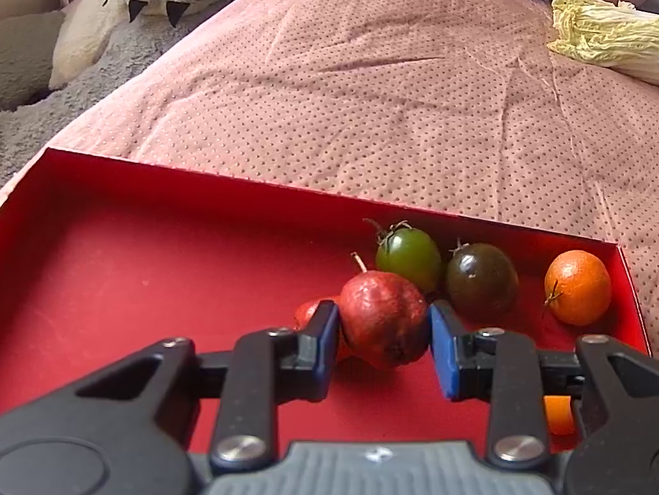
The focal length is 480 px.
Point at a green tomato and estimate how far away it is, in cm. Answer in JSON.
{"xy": [408, 257], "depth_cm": 22.1}
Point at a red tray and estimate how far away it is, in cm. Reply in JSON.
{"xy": [117, 262], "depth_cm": 21.7}
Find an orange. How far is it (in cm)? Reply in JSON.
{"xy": [578, 285], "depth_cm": 21.4}
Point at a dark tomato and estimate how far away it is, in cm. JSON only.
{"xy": [480, 285], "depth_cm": 21.0}
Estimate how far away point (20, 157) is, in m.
0.551
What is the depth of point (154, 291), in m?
0.211
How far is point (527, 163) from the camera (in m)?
0.327
